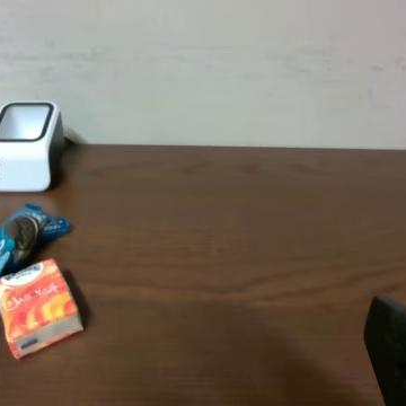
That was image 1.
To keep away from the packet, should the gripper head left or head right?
right
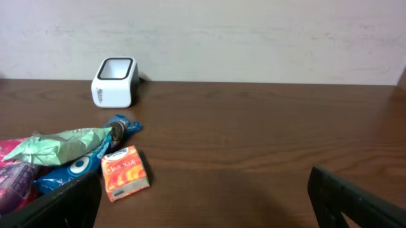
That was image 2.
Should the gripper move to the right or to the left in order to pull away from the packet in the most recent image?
right
